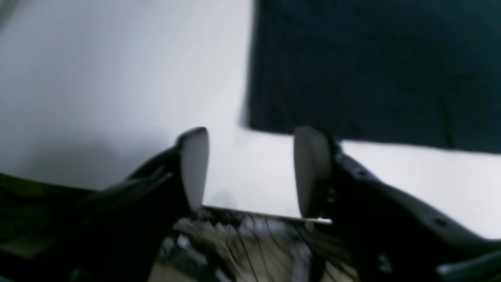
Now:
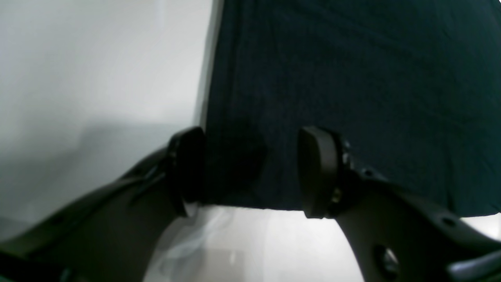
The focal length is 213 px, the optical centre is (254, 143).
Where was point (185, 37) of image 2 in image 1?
[237, 47]
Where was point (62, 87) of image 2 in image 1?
[183, 76]
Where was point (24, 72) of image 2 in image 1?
[168, 71]
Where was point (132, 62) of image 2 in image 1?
[213, 62]
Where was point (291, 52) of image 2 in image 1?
[299, 46]
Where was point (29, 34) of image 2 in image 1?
[169, 55]
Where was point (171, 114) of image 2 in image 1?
[233, 85]
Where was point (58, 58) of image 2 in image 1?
[181, 64]
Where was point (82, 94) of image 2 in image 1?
[192, 79]
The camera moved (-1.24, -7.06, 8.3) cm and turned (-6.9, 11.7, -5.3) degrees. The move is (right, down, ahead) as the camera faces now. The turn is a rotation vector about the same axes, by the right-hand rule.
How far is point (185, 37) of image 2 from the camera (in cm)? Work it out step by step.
Same point in image 1: (237, 47)
Lens distortion: small
With the camera's turn undone = (237, 47) rotated by (6.9, -11.7, 5.3) degrees = (201, 7)
Shift in y = 7 - 37 = -30 px
Pixels from centre = 7 - 143 = -136 px
Depth = (focal length * move down - pixels from centre * move ahead) / shift = (213 * (-7.06) - (-136) * 8.3) / (-30) = (-1503.78 - (-1128.8)) / (-30) = -374.98 / (-30) = 12.5 cm
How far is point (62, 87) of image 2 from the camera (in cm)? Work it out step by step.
Same point in image 1: (183, 76)
Lens distortion: small
With the camera's turn undone = (183, 76) rotated by (6.9, -11.7, 5.3) degrees = (134, 29)
Shift in x = 134 - 62 = 72 px
Pixels from centre = 134 - 254 = -120 px
Depth = (focal length * move right - pixels from centre * move ahead) / shift = (213 * (-1.24) - (-120) * 8.3) / 72 = (-264.12 - (-996)) / 72 = 731.88 / 72 = 10.2 cm
